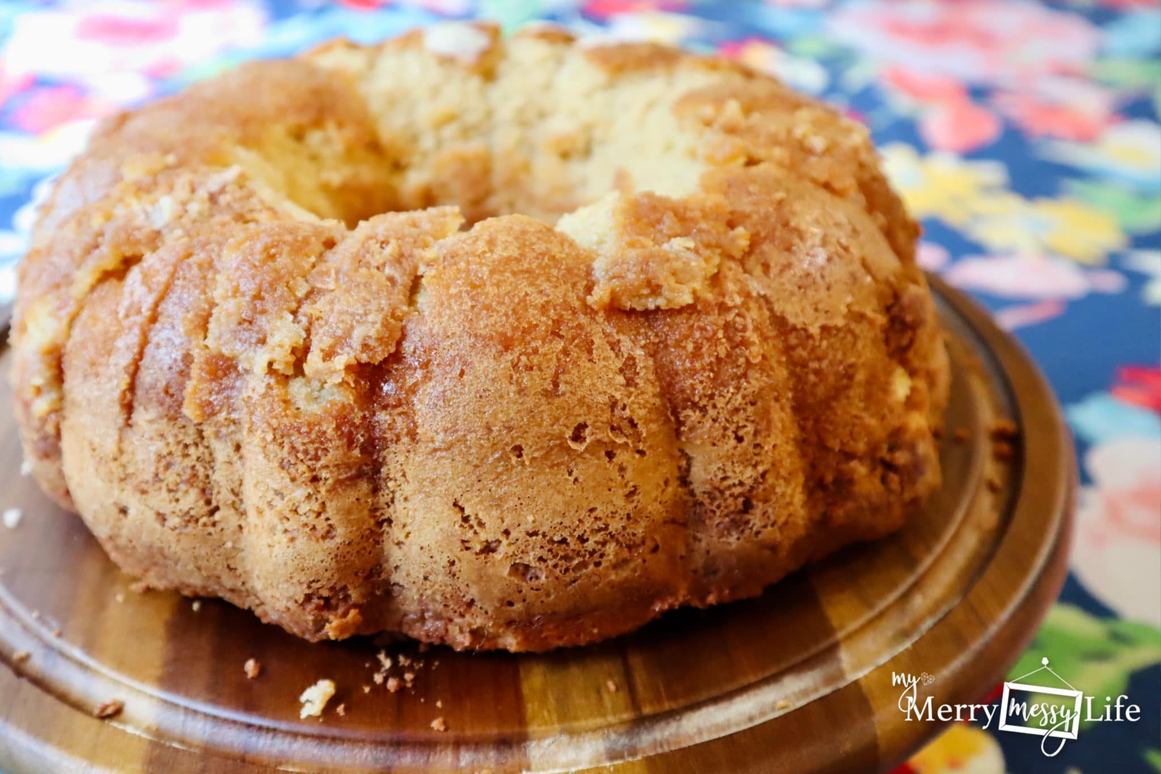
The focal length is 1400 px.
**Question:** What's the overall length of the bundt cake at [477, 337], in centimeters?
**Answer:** 24.5 cm

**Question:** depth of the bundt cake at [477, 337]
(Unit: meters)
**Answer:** 0.351 m

